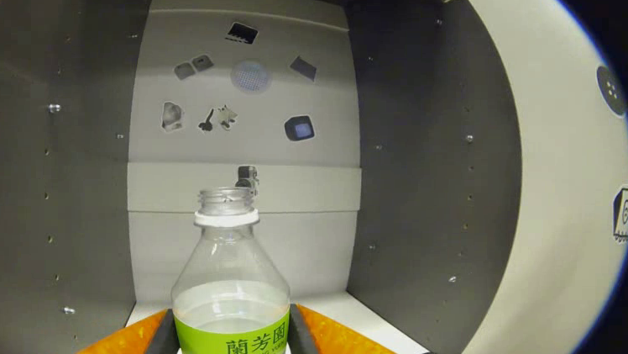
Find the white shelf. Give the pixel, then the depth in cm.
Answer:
(367, 320), 33.8 cm

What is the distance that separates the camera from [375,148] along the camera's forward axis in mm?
403

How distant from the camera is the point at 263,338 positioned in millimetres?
99

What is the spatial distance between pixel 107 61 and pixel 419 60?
0.36 meters

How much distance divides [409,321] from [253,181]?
1.009 ft

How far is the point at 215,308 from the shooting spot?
0.315 feet

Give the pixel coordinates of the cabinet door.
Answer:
[551, 161]

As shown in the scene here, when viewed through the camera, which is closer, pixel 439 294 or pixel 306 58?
pixel 439 294

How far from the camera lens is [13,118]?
6.8 centimetres

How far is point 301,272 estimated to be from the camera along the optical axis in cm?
40.2

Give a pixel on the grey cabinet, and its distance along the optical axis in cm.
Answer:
(48, 177), 10.9 cm

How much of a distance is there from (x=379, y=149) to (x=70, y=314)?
0.42 meters

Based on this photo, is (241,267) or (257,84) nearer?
(241,267)

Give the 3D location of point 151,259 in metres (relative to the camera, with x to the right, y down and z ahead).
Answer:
(-0.222, 0.134, 0.309)

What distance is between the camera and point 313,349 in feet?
0.31

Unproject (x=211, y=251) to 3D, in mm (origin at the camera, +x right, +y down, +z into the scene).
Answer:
(-44, 38, 109)

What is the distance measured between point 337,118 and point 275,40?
0.18 metres

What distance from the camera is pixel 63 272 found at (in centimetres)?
11.7

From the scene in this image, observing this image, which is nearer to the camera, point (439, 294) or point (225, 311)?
point (225, 311)

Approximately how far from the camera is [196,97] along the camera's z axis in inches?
13.50
